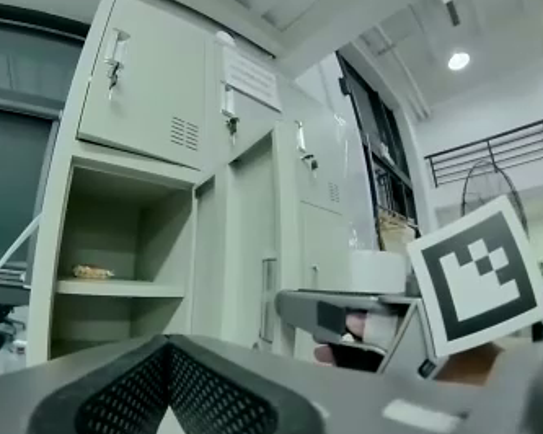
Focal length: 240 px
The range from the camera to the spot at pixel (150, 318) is 0.555 m.
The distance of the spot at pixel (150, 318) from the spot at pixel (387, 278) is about 0.889 m.
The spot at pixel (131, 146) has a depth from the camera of 0.368 m.
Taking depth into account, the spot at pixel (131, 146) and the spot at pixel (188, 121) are 0.154 m apart.
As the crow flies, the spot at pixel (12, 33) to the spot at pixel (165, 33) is 1.325 m.
